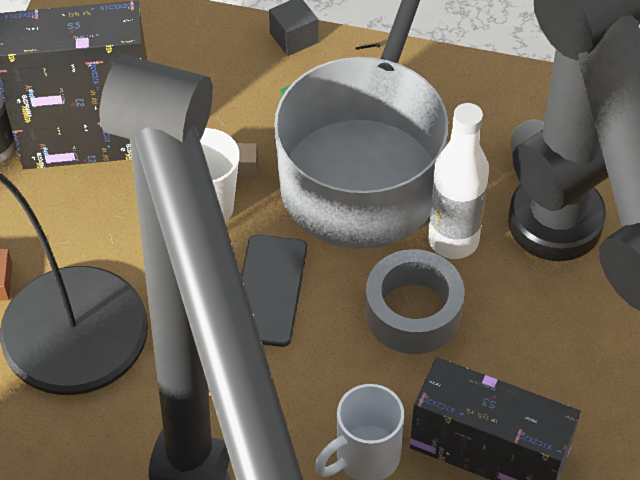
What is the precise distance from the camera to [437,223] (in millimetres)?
1765

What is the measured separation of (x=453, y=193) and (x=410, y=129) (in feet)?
0.706

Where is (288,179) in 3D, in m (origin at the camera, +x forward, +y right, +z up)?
(1.777, -0.036, 0.070)

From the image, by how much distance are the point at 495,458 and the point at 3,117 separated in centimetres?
71.5

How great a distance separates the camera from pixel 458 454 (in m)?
1.629

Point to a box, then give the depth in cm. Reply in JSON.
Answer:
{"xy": [490, 425], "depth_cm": 157.0}

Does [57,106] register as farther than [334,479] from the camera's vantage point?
Yes

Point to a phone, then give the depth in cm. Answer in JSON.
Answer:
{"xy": [274, 285], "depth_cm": 177.6}

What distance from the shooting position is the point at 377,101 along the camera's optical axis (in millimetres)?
1886

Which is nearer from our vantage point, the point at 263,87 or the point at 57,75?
the point at 57,75

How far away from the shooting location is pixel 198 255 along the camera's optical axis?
1.107m

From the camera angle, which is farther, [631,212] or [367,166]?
[367,166]

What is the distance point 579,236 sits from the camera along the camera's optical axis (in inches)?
70.06

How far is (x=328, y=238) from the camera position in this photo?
1.810 meters

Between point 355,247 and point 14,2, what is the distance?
1603 millimetres

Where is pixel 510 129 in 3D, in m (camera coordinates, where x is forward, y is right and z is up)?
(1.914, 0.236, 0.137)

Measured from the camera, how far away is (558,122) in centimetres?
163.9

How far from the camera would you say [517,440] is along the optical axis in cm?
156.0

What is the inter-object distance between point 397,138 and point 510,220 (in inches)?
7.36
